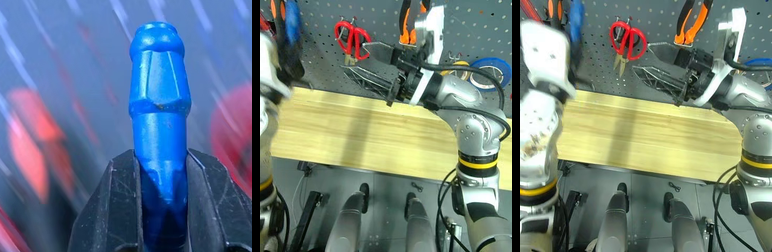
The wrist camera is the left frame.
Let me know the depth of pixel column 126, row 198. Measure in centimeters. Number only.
6.9
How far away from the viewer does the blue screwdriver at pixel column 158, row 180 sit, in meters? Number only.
0.088
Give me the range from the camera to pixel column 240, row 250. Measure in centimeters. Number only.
5.9
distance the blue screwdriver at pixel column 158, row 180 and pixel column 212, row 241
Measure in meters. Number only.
0.027
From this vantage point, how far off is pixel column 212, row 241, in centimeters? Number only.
6.4
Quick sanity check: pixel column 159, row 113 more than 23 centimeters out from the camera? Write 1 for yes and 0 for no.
0
